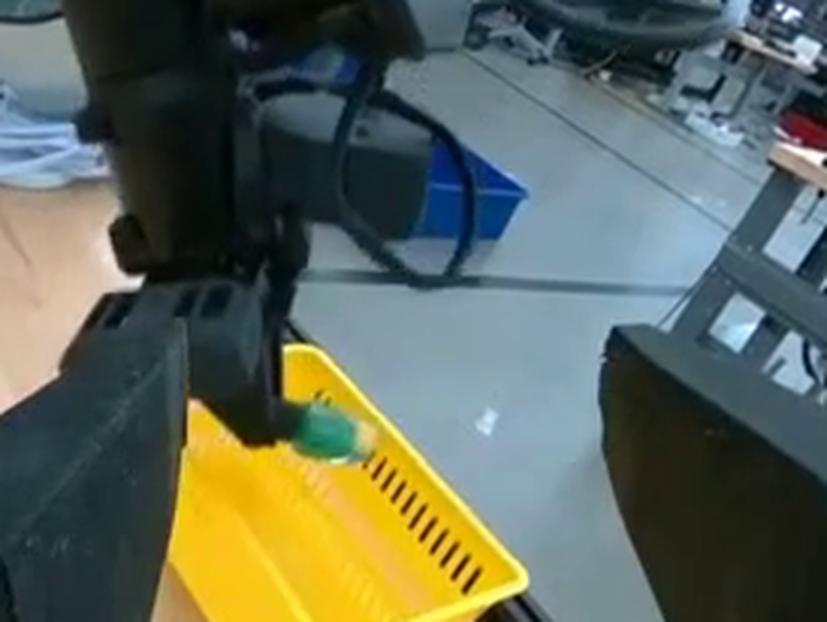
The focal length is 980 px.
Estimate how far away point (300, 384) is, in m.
0.468
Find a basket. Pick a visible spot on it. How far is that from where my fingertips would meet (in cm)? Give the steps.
Where the fingertips would meet: at (385, 357), depth ~ 10.9 cm
Basket: at (342, 566), depth ~ 42.7 cm
Forward = object depth - fingertip depth = 42.7 - 10.9 = 31.8 cm
Right of the fingertips ~ 1.2 cm
Down from the fingertips ~ 14.6 cm
Total distance = sqrt(forward**2 + right**2 + down**2) = sqrt(31.8**2 + 1.2**2 + 14.6**2) = 35.0 cm
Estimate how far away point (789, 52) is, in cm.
499.5
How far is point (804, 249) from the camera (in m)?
2.917
